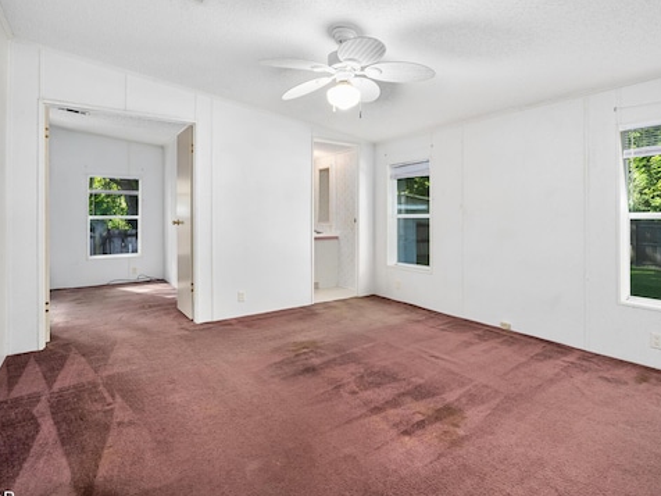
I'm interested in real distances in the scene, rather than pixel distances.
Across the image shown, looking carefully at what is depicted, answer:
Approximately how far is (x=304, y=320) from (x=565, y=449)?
296cm

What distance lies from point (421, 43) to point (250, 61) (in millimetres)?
1566

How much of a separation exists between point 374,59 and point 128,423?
2.67 m

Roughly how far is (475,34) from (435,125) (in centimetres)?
214

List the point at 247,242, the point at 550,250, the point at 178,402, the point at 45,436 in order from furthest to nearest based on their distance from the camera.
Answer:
the point at 247,242 > the point at 550,250 > the point at 178,402 > the point at 45,436

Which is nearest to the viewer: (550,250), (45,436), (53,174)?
(45,436)

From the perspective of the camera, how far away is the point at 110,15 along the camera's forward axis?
9.05ft

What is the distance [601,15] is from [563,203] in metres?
1.74

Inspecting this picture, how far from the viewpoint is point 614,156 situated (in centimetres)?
297

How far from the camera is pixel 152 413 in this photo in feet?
7.73

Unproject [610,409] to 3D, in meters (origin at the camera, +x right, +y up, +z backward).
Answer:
(1.80, -1.03, -2.29)

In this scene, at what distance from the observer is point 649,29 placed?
6.97 ft

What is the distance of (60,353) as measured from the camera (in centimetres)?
341

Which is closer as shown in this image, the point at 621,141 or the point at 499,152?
the point at 621,141

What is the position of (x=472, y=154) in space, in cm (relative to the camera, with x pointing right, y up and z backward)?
(170, 112, -415)

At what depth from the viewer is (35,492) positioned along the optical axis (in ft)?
5.54

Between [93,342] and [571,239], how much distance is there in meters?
4.71

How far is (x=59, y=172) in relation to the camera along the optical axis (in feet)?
21.3

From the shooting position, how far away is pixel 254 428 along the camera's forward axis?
7.11 ft

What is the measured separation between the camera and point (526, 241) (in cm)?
366

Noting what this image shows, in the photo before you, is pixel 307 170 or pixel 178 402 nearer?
pixel 178 402

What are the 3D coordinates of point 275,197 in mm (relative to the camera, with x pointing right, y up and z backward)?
(-707, 675, -4772)

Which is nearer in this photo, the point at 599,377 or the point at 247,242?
the point at 599,377
